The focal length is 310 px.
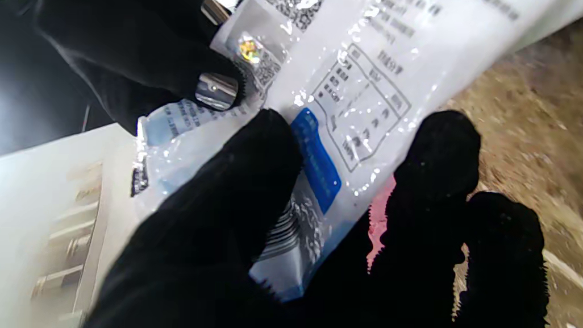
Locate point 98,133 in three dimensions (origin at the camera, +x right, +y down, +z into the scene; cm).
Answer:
(-74.4, -11.9, 124.0)

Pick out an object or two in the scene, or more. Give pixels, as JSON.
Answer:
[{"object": "white seasoning pouch", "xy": [374, 67]}]

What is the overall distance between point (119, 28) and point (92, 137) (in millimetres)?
1304

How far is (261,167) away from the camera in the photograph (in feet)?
0.255

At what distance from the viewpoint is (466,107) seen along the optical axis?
0.490 ft

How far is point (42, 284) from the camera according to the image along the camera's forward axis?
83.3cm

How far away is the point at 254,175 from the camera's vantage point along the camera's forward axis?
0.076 m

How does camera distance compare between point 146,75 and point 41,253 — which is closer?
point 146,75

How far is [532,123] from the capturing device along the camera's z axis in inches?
4.44

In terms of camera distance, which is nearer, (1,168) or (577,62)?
(577,62)

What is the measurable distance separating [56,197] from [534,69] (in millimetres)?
1268

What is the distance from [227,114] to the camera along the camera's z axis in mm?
126

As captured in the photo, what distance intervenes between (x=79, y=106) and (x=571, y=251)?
4305 mm

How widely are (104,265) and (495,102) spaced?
3.133ft

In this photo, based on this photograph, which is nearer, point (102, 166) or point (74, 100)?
point (102, 166)

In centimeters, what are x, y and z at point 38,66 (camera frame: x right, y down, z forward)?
(-256.4, -99.1, 327.1)

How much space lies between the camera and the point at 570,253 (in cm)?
11.4

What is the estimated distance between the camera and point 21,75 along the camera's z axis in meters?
3.056
